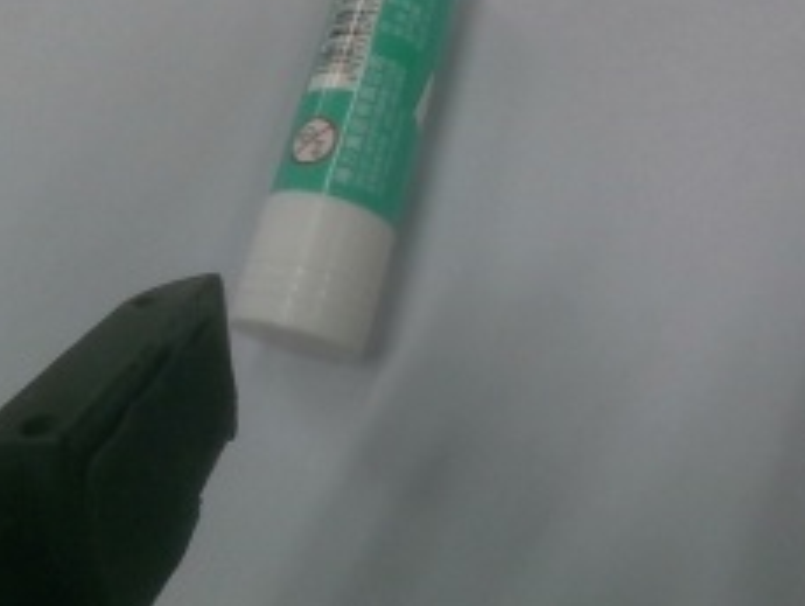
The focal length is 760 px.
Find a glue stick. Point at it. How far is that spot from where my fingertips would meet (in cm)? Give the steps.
Where the fingertips would meet: pixel (516, 317), depth ≈ 11.4 cm
Glue stick: pixel (334, 204), depth ≈ 14.0 cm
Ahead = object depth - fingertip depth = 14.0 - 11.4 = 2.6 cm
Right of the fingertips ≈ -3.1 cm
Down from the fingertips ≈ -1.9 cm
Straight-line distance = √(ahead² + right² + down²) = √(2.6² + (-3.1)² + (-1.9)²) = 4.5 cm
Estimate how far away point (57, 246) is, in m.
0.167
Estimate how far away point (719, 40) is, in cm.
17.0
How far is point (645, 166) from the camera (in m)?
0.162
